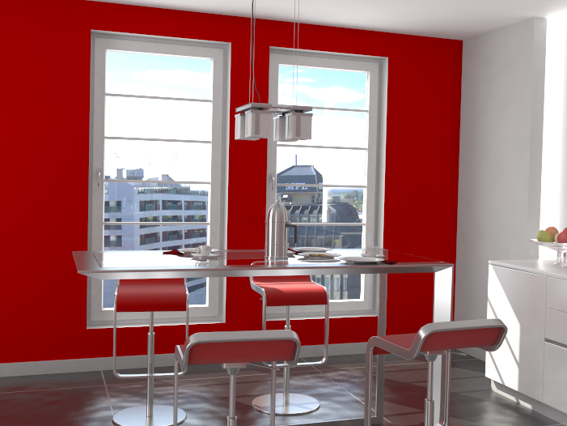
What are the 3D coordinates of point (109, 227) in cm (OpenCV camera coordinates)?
(-126, 11, 528)

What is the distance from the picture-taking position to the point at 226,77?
5.50m

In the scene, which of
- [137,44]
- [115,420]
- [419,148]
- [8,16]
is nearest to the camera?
[115,420]

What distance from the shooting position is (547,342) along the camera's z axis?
4192mm

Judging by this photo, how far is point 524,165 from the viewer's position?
516cm

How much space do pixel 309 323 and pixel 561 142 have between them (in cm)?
234

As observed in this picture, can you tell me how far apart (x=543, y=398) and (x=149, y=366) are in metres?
2.32

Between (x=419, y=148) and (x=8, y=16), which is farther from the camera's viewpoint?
(x=419, y=148)

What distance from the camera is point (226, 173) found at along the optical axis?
5479 mm

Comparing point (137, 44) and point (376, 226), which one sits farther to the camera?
point (376, 226)

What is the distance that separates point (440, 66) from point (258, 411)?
3.24 meters

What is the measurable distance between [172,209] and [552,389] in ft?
9.56

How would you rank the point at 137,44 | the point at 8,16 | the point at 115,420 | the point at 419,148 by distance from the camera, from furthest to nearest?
the point at 419,148 → the point at 137,44 → the point at 8,16 → the point at 115,420

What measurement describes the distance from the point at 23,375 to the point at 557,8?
4.43m

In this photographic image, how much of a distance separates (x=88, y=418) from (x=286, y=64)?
117 inches

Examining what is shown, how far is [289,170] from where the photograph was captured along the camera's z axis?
5681mm

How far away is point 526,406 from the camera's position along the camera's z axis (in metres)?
4.45

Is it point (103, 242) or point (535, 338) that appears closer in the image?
point (535, 338)

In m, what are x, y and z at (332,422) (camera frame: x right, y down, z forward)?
(0.27, 1.16, 3.99)

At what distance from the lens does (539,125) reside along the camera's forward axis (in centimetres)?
512

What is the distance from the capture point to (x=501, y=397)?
4.65 metres

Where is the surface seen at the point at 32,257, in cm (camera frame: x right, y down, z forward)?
(-172, 30, 502)

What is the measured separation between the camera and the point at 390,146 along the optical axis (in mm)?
5806
